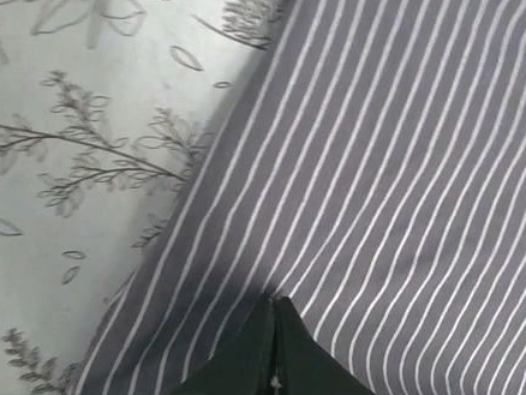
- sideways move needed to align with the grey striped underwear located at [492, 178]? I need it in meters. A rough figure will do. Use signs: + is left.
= -0.07
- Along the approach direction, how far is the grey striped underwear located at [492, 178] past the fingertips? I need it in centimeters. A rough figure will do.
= 4
